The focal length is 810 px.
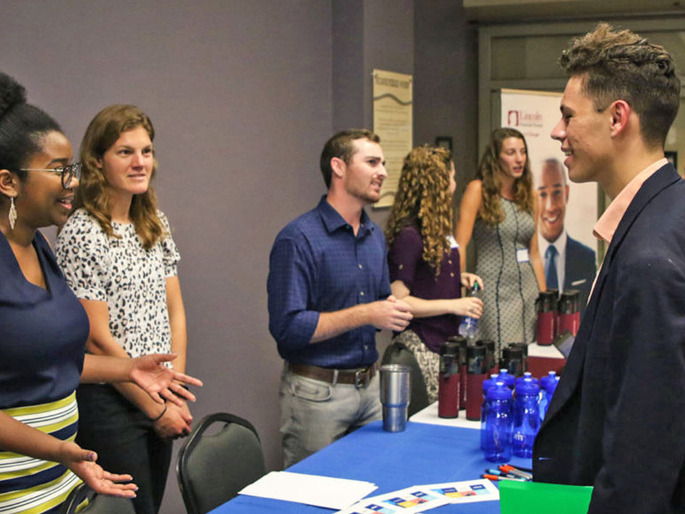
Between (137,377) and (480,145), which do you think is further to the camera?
(480,145)

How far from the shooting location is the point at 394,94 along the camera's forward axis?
18.4 ft

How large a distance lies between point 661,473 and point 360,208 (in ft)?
7.15

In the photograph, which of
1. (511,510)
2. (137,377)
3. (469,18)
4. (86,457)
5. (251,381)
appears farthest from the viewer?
(469,18)

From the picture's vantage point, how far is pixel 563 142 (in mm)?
1509

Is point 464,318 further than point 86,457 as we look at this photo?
Yes

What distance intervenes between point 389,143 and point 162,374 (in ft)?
11.8

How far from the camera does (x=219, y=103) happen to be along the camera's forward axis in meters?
4.00

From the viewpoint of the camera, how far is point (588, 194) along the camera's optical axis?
6.57 metres

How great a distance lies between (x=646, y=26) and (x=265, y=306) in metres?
4.21

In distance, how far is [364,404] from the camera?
3.13 meters

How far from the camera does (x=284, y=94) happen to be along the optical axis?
15.2ft

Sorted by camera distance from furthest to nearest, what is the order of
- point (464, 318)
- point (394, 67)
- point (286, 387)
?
point (394, 67), point (464, 318), point (286, 387)

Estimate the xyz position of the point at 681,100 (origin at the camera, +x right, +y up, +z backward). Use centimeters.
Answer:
(280, 129, -675)

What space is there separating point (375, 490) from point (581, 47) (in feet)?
3.94

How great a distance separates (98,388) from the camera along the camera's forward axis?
2562 mm

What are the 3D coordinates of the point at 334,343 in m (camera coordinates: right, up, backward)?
(-0.03, -0.33, -3.09)

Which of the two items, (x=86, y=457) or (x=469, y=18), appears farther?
(x=469, y=18)

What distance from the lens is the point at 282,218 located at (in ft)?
15.3

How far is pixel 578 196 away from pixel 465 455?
4560 millimetres

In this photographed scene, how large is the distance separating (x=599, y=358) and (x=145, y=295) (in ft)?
5.76

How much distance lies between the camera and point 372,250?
330 centimetres

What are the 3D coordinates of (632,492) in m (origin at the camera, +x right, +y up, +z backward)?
(0.42, -0.35, -1.19)
